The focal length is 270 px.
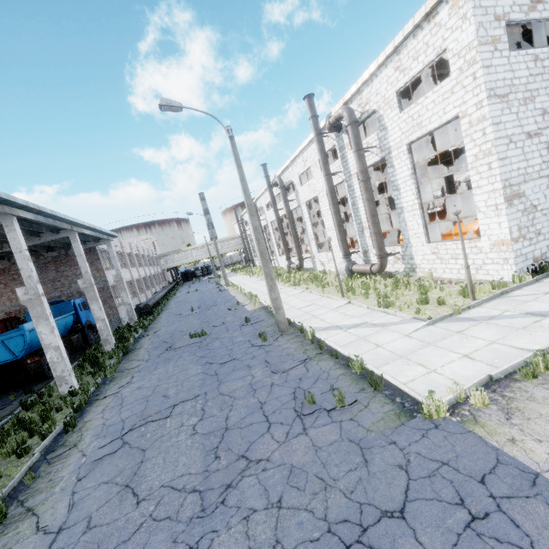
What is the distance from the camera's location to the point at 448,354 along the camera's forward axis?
7.07 m

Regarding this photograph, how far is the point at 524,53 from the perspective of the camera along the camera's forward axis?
10.3 metres

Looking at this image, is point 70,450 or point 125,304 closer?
point 70,450

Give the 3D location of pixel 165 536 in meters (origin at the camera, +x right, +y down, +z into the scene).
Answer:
(-1.70, 4.07, 4.26)

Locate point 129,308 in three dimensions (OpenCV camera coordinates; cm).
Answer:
(-1285, 300, 2427)

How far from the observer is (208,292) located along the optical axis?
35.2 meters

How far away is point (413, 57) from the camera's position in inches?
476

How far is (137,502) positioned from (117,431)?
3142mm

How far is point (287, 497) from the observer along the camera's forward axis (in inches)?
172

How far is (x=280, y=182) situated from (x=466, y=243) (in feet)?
64.8

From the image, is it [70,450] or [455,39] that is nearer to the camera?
[70,450]

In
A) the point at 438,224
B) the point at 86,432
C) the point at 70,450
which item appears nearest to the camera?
the point at 70,450

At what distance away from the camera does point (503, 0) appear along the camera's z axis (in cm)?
992

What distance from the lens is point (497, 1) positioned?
387 inches

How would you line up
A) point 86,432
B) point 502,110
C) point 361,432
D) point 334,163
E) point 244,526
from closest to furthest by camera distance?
1. point 244,526
2. point 361,432
3. point 86,432
4. point 502,110
5. point 334,163

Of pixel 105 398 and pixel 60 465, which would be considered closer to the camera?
pixel 60 465

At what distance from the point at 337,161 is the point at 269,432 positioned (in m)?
18.5

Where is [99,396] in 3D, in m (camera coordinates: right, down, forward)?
(-6.65, 4.65, 10.45)

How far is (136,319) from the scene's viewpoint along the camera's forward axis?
24.2 meters

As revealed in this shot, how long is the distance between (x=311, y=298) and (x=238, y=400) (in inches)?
404

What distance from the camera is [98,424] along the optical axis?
8414mm

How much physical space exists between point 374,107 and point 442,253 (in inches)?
342

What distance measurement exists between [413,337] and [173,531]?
24.6ft
